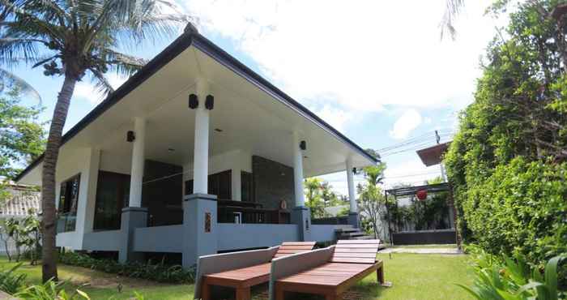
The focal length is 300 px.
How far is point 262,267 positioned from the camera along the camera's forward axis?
15.4ft

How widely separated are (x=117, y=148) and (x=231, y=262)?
9.07 metres

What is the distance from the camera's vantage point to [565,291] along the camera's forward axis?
9.24 feet

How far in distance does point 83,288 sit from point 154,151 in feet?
22.1

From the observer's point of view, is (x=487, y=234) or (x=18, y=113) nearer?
(x=487, y=234)

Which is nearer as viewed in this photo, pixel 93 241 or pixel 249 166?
pixel 93 241

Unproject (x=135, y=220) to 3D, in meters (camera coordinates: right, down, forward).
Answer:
(-3.96, 1.88, 8.14)

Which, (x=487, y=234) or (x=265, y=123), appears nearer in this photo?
(x=487, y=234)

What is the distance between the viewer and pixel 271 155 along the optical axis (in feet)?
44.0

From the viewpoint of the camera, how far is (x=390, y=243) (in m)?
15.5

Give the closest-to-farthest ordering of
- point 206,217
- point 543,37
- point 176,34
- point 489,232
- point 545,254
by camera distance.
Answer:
point 545,254, point 543,37, point 489,232, point 206,217, point 176,34

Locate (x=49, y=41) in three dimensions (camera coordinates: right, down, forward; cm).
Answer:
(-557, -257, 721)

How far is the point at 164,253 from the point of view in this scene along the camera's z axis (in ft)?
27.1

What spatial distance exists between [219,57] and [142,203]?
347 inches

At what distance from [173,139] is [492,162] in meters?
9.45

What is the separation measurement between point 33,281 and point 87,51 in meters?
5.30

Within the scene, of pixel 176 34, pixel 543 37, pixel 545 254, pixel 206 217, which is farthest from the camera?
pixel 176 34

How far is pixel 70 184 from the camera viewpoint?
516 inches

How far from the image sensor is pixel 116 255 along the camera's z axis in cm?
1004

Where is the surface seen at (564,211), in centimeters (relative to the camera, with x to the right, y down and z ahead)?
(235, 51, 254)

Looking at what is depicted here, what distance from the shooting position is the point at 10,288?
4.48 meters

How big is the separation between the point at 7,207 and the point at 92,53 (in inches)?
697

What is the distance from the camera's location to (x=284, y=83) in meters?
12.8
